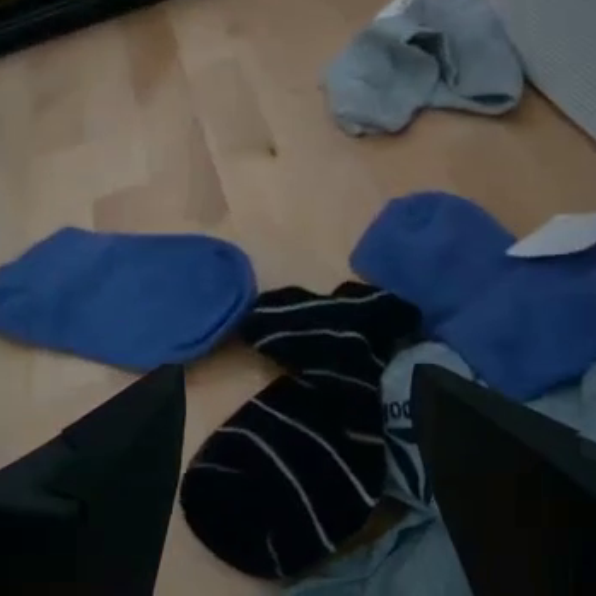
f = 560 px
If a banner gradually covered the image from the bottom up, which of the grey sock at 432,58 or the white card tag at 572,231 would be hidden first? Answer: The white card tag
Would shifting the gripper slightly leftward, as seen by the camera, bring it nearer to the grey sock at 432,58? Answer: No
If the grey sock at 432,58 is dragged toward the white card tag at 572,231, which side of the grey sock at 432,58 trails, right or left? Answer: Left
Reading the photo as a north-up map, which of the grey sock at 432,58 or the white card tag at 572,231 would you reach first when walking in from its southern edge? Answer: The white card tag
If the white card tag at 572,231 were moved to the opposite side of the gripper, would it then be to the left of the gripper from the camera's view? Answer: Yes
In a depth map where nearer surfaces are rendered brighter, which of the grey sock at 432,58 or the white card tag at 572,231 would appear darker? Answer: The grey sock
